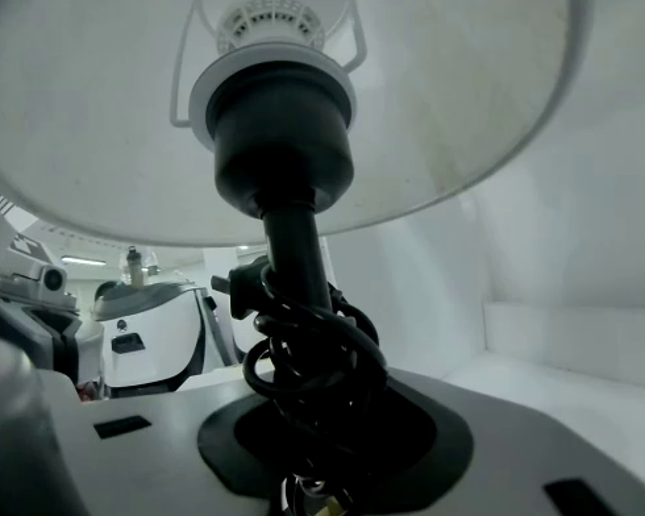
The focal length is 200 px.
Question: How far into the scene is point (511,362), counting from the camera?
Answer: 18.7 centimeters

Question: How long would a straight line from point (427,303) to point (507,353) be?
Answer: 15.8 centimeters

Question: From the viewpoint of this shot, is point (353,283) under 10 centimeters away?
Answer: No

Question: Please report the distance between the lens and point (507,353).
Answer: 19.9 centimeters

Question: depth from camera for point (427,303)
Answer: 22.1 centimeters

